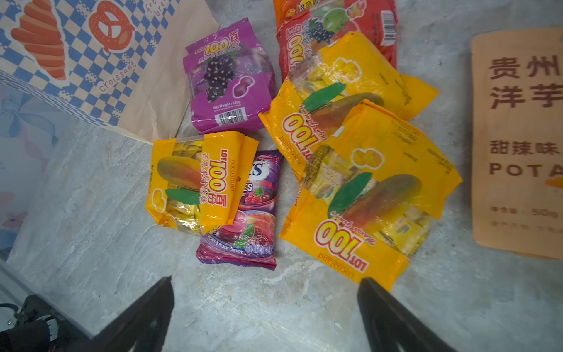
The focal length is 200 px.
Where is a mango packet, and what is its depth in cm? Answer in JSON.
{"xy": [197, 180], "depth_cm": 29.1}
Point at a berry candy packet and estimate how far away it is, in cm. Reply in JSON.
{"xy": [252, 219], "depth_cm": 28.0}
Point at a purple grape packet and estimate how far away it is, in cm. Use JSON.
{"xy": [231, 79], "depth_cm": 31.2}
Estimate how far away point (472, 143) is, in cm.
23.4
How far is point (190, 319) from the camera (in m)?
0.309
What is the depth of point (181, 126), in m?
0.387
